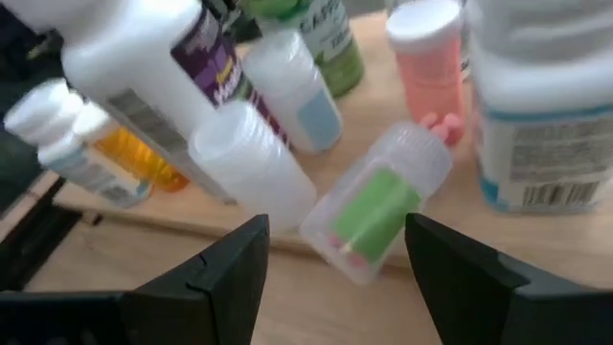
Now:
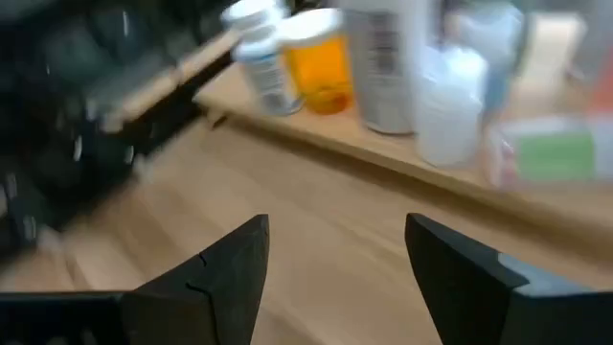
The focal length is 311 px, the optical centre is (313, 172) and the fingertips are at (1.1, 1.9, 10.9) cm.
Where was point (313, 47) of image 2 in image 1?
[113, 132]
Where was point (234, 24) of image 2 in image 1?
[17, 132]
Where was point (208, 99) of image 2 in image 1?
[69, 203]
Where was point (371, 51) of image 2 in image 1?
[143, 133]
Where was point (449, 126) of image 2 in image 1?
[270, 184]
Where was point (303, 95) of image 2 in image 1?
[145, 178]
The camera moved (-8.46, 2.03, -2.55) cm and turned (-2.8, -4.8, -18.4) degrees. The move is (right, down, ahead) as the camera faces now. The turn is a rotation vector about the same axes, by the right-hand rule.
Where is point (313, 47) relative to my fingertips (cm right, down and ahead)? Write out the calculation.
Match in image 1: (113, 132)
Lens distortion: small
Corrected for the turn = (113, 132) rotated by (2.8, 4.8, 18.4) degrees = (169, 64)
Disparity in x = 169 - 313 = -144 px
Pixels from centre = 169 - 313 = -144 px
Depth = (focal length * move right - pixels from centre * move ahead) / disparity = (311 * (-8.46) - (-144) * (-2.55)) / (-144) = (-2631.06 - 367.2) / (-144) = -2998.26 / (-144) = 20.8 cm
Right of the camera = (x - centre x) * depth / focal length = (313 - 313) * 20.8 / 311 = 0.0 cm
Down from the camera = (y - centre y) * depth / focal length = (47 - 172) * 20.8 / 311 = -8.4 cm
Offset = (right, down, depth) - fingertips = (0.0, -8.4, 20.8) - (1.1, 1.9, 10.9) = (-1.1, -10.3, 9.9) cm
Between the fingers? no
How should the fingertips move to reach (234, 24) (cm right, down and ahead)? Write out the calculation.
Match in image 1: (17, 132)
Lens distortion: small
Corrected for the turn = (17, 132) rotated by (2.8, 4.8, 18.4) degrees = (87, 37)
Disparity in x = 87 - 234 = -147 px
Pixels from centre = 87 - 313 = -226 px
Depth = (focal length * move right - pixels from centre * move ahead) / disparity = (311 * (-8.46) - (-226) * (-2.55)) / (-147) = (-2631.06 - 576.3) / (-147) = -3207.36 / (-147) = 21.8 cm
Right of the camera = (x - centre x) * depth / focal length = (234 - 313) * 21.8 / 311 = -5.5 cm
Down from the camera = (y - centre y) * depth / focal length = (24 - 172) * 21.8 / 311 = -10.4 cm
Offset = (right, down, depth) - fingertips = (-5.5, -10.4, 21.8) - (1.1, 1.9, 10.9) = (-6.6, -12.3, 10.9) cm
Between the fingers? no
